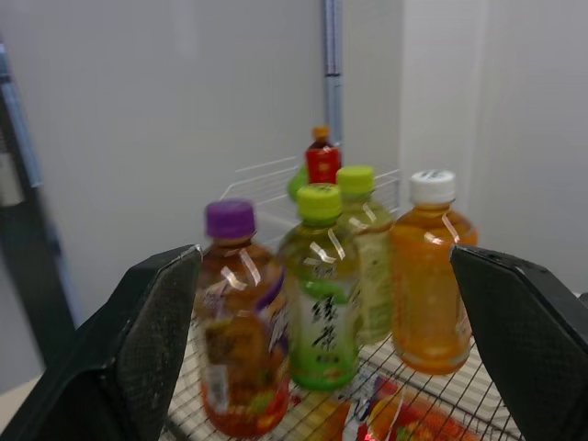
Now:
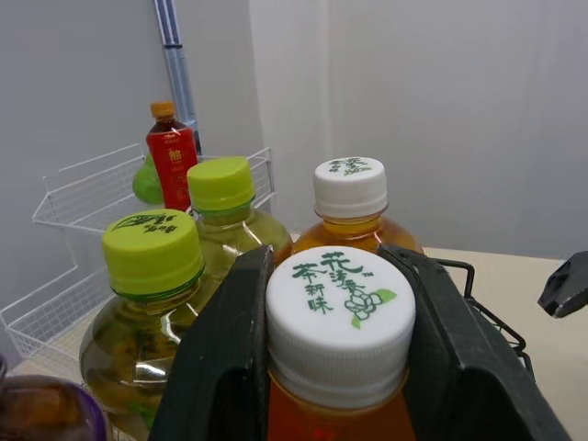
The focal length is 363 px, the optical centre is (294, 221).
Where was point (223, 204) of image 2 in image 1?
[354, 191]
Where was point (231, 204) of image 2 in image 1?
[359, 191]
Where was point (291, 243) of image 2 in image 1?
[392, 221]
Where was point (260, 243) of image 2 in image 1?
[372, 221]
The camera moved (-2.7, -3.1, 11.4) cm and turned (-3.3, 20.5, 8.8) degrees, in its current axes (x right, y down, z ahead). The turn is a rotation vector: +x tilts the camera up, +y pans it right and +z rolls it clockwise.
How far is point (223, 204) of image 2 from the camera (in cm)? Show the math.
Same point in image 1: (354, 191)
Lens distortion: small
Corrected for the turn = (354, 191) rotated by (3.3, -20.5, -8.8) degrees = (216, 171)
Disparity in y = 171 - 204 = -33 px
Pixels from centre = 171 - 221 = -50 px
Depth = (focal length * move down - pixels from centre * move ahead) / disparity = (363 * (-3.1) - (-50) * 11.4) / (-33) = (-1125.3 - (-570)) / (-33) = -555.3 / (-33) = 16.8 cm
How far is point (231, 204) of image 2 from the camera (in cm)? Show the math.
Same point in image 1: (359, 191)
Lens distortion: small
Corrected for the turn = (359, 191) rotated by (3.3, -20.5, -8.8) degrees = (221, 170)
Disparity in y = 170 - 204 = -34 px
Pixels from centre = 170 - 221 = -51 px
Depth = (focal length * move down - pixels from centre * move ahead) / disparity = (363 * (-3.1) - (-51) * 11.4) / (-34) = (-1125.3 - (-581.4)) / (-34) = -543.9 / (-34) = 16.0 cm
